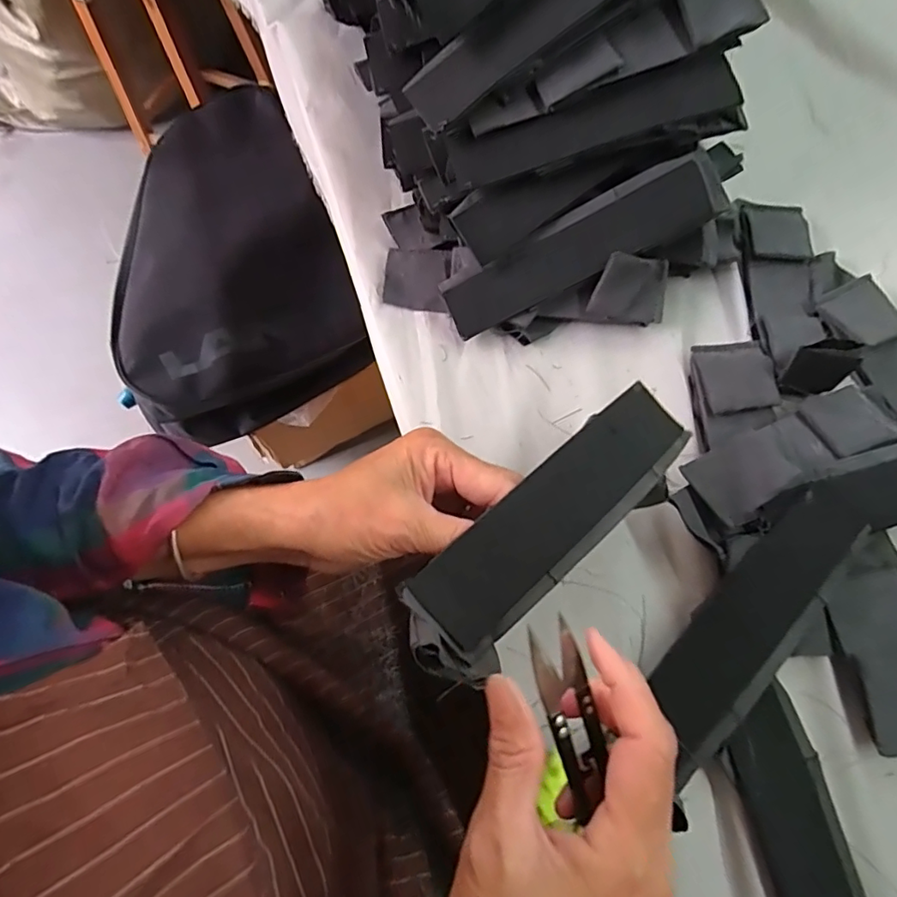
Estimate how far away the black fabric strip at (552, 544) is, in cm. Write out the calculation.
Edge pixels: (417, 661), (683, 427)
True size ≈ 17.0 cm
Size in pixels = √((683 − 417)² + (661 − 427)²) = 354 px
Focal length ≈ 540 px
Distance = focal length × true size ÷ size in pixels = 540 × 17.0 ÷ 354 = 25.9 cm
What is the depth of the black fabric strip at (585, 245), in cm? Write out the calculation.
Edge pixels: (448, 312), (719, 177)
True size ≈ 20.7 cm
Size in pixels = √((719 − 448)² + (312 − 177)²) = 303 px
Distance = focal length × true size ÷ size in pixels = 540 × 20.7 ÷ 303 = 36.9 cm
